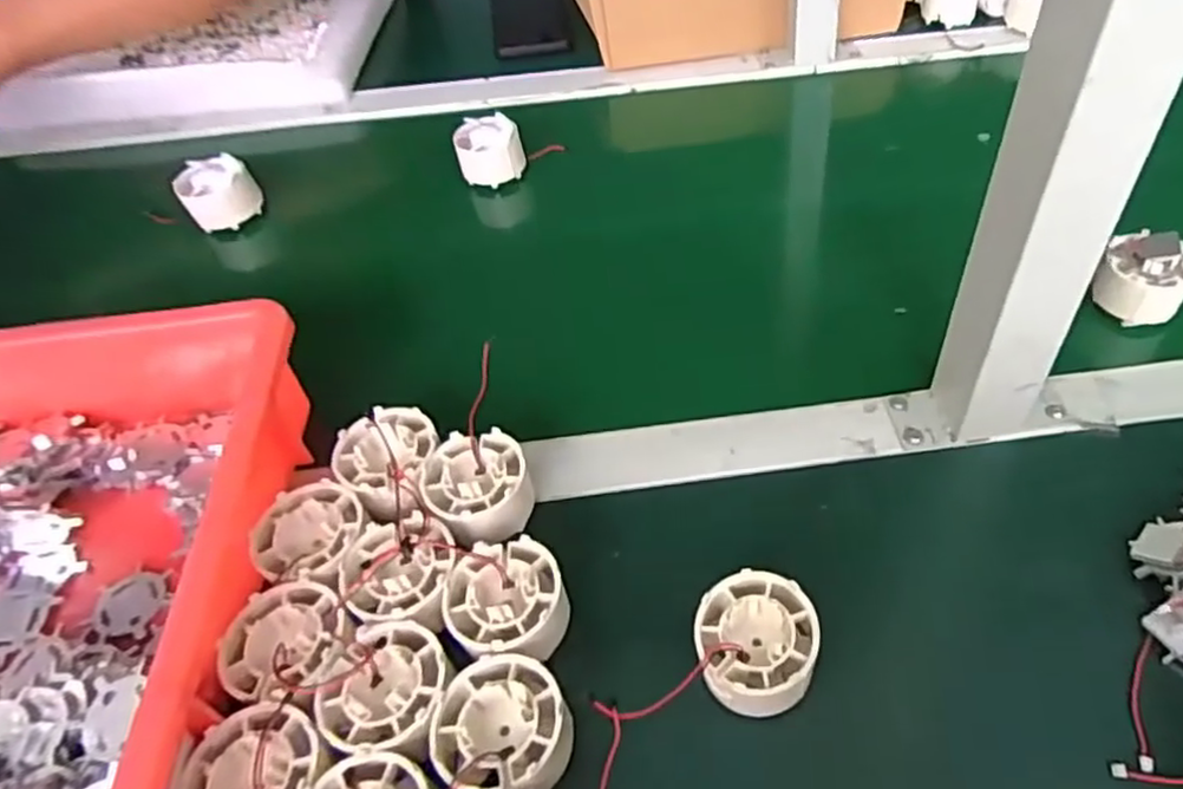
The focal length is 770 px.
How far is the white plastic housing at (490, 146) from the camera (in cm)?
62.4
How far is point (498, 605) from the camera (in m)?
0.335
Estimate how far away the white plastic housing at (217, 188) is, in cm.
59.3
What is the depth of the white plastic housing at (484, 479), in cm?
39.6
